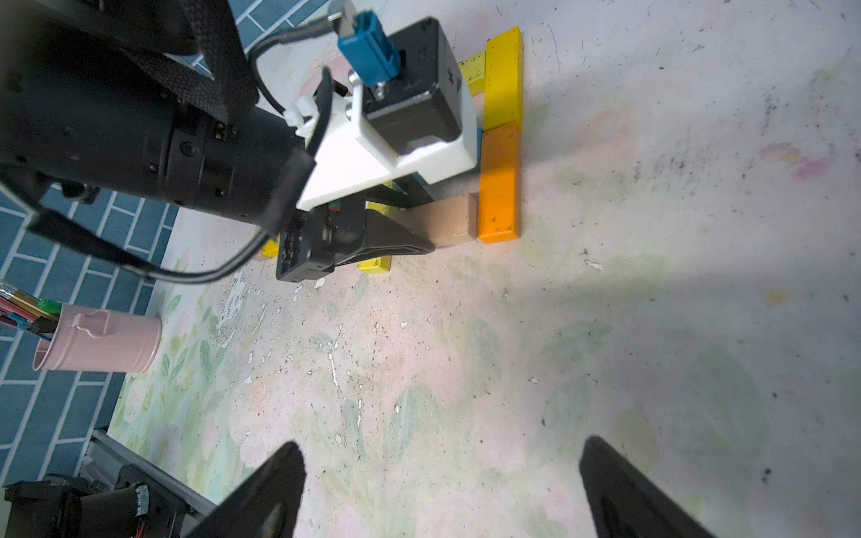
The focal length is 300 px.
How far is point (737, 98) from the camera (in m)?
0.177
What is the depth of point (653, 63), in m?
0.207
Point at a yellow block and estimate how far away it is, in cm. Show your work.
Location: (503, 62)
Opposite edges: (485, 78), (522, 79)
Size in pixels = sqrt((522 - 485)^2 + (79 - 78)^2) = 37 px
Actual size: about 3.2 cm
Distance = focal length * actual size / size in pixels = 300 * 3.2 / 37 = 25.9 cm
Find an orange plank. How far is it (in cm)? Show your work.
Location: (500, 141)
Opposite edges: (498, 242), (500, 126)
Size in pixels = sqrt((500 - 498)^2 + (242 - 126)^2) = 116 px
Actual size: about 9.0 cm
Distance = focal length * actual size / size in pixels = 300 * 9.0 / 116 = 23.3 cm
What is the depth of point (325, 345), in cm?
30.1
